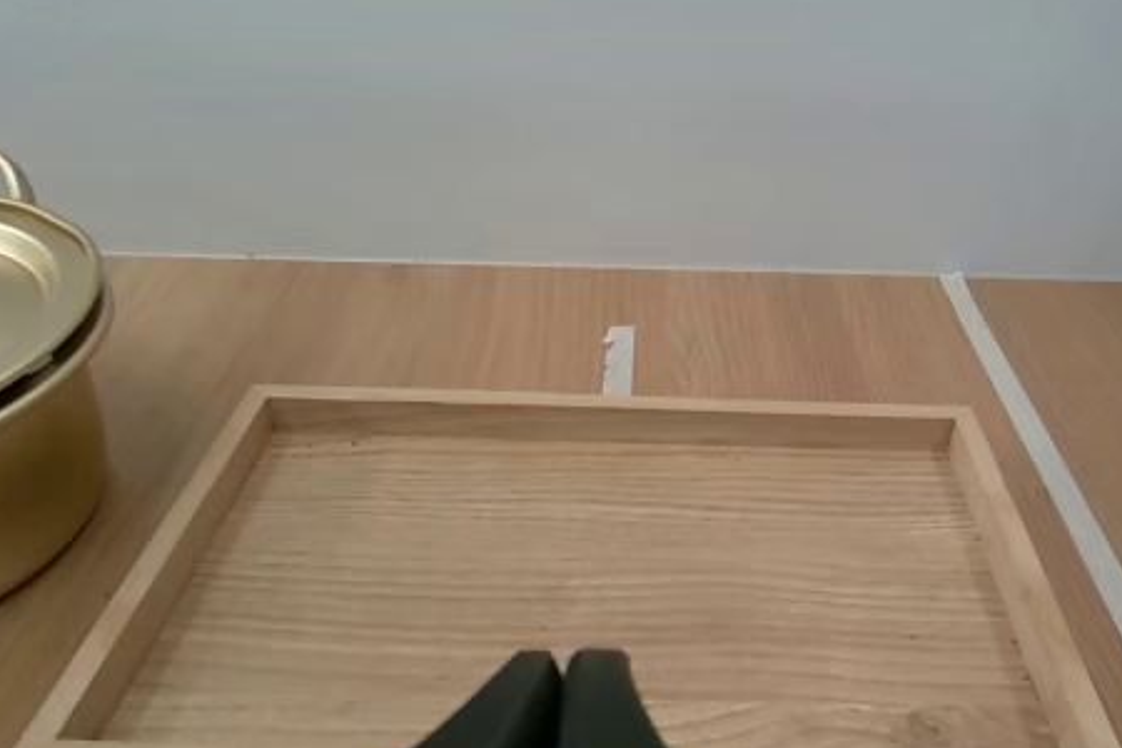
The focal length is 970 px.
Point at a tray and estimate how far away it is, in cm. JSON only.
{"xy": [816, 582], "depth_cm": 29.9}
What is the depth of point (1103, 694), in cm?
27.7
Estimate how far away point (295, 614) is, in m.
0.280
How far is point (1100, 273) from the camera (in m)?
0.492
